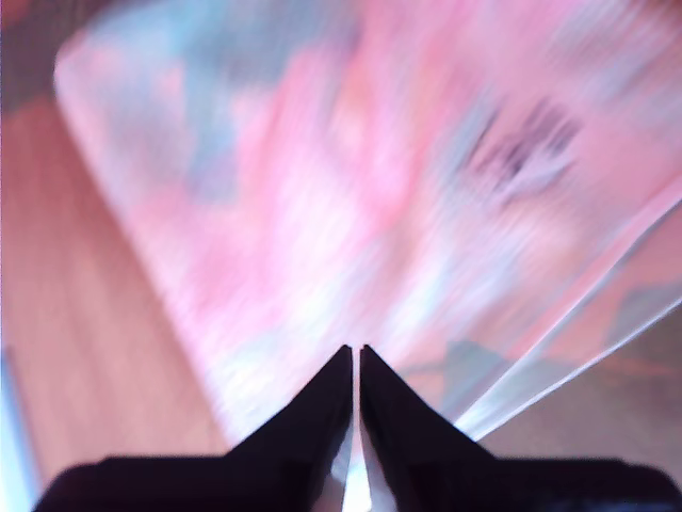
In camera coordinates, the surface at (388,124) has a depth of 20.6 cm.
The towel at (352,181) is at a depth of 20.9 cm.
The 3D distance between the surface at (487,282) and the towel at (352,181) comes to 7.1 cm.
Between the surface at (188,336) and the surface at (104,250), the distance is 6.8 cm.
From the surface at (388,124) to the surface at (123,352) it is 16.6 cm.
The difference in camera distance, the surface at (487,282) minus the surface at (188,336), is -4.0 cm.
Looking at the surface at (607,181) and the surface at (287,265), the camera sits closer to the surface at (607,181).
